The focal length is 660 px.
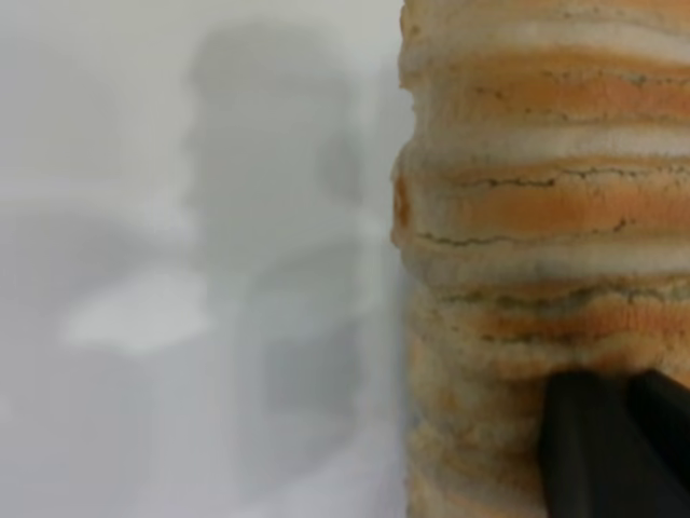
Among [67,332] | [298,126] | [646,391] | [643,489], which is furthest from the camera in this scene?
[298,126]

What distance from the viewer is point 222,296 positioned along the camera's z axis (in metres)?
0.224

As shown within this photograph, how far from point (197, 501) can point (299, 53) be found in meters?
0.158

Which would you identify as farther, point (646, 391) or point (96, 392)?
point (96, 392)

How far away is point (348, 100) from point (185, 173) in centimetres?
6.9

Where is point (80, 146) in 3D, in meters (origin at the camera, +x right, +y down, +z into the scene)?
(-0.083, -0.037, 0.202)

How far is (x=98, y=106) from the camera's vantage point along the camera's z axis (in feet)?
0.672

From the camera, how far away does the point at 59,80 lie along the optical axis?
0.199 metres

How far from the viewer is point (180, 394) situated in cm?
21.7

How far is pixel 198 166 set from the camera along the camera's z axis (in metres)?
0.220

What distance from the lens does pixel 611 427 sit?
10.4 centimetres

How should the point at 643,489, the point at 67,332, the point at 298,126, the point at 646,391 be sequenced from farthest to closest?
the point at 298,126 > the point at 67,332 > the point at 646,391 > the point at 643,489

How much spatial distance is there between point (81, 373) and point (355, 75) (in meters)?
0.142

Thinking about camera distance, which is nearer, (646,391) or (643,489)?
(643,489)

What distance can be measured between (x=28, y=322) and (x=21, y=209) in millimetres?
33

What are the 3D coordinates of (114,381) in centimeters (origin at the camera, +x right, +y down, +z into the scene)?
(-7.4, 3.6, 20.7)

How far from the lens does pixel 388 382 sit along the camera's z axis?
0.256m

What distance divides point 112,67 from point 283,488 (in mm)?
151

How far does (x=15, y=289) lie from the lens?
0.637 feet

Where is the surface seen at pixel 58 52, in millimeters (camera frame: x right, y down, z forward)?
(-88, -64, 199)

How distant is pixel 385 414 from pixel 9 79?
0.556ft

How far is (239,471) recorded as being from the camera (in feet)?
0.743

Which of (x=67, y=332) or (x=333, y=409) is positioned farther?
(x=333, y=409)
